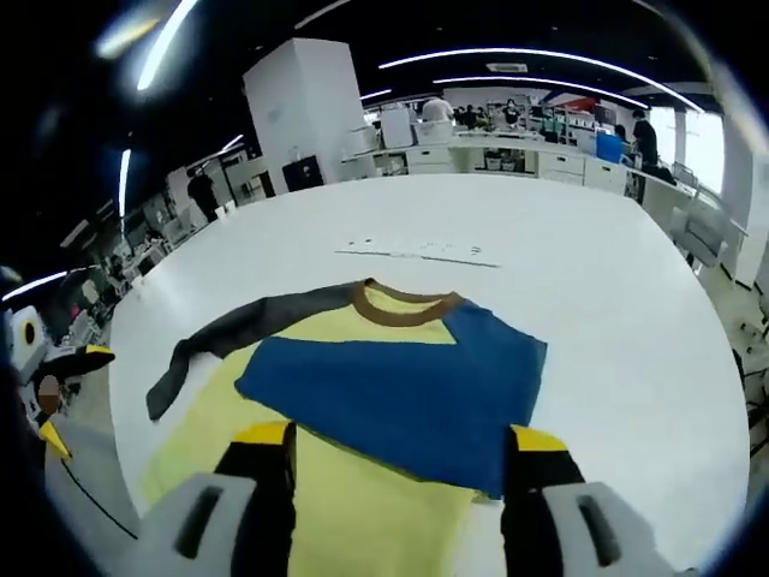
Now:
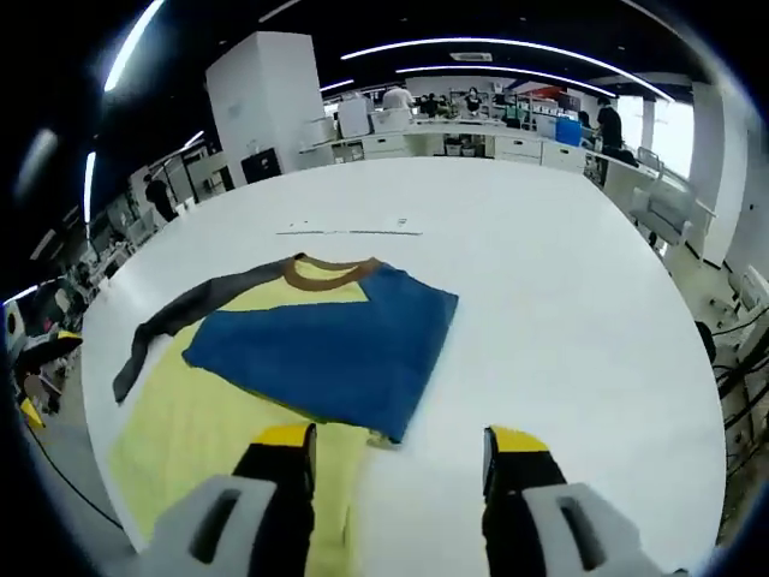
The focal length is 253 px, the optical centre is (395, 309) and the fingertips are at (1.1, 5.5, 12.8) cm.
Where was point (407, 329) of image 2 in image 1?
[500, 379]
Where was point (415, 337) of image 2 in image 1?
[508, 388]
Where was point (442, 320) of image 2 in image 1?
[536, 370]
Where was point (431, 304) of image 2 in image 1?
[523, 352]
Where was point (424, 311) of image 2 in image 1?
[516, 360]
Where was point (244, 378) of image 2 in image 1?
[309, 418]
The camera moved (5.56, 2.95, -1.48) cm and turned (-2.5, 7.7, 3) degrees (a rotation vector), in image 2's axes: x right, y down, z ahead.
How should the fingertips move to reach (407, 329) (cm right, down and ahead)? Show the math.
Match in image 1: (500, 379)
Lens distortion: too large to triangulate
Estimated depth ≈ 22.8 cm
Right of the camera = (x - centre x) × depth / focal length = (407 - 395) × 22.8 / 253 = 1.1 cm
Down from the camera = (y - centre y) × depth / focal length = (329 - 309) × 22.8 / 253 = 1.8 cm
From the fingertips = (right, down, depth) - fingertips = (1.1, 1.8, 22.8) - (1.1, 5.5, 12.8) = (0.0, -3.7, 10.0) cm
Between the fingers? no
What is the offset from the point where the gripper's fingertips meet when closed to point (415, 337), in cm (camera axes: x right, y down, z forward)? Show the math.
Match in image 1: (508, 388)
Lens distortion: too large to triangulate
Estimated depth ≈ 22.0 cm
Right of the camera = (x - centre x) × depth / focal length = (415 - 395) × 22.0 / 253 = 1.7 cm
Down from the camera = (y - centre y) × depth / focal length = (337 - 309) × 22.0 / 253 = 2.4 cm
From the fingertips = (right, down, depth) - fingertips = (1.7, 2.4, 22.0) - (1.1, 5.5, 12.8) = (0.6, -3.1, 9.2) cm
Between the fingers? no
